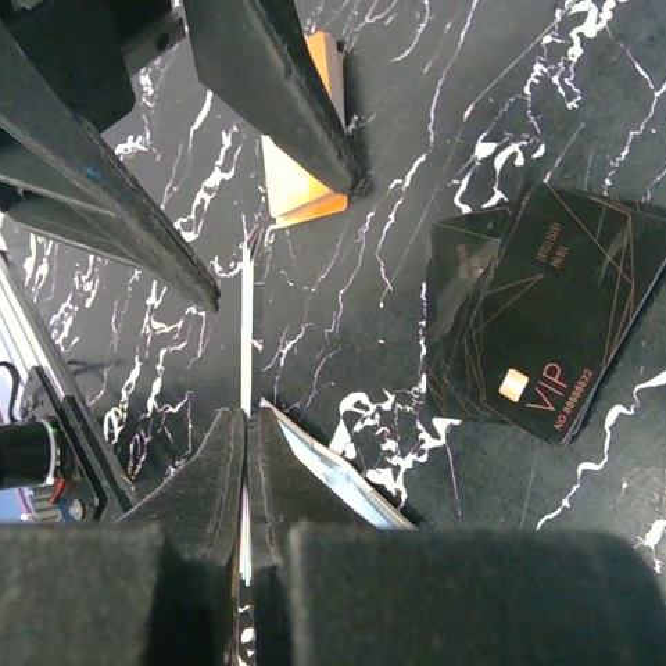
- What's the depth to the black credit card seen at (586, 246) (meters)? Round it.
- 0.21m.
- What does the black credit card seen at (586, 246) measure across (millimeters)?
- 52mm.
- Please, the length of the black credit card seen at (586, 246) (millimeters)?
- 89mm.
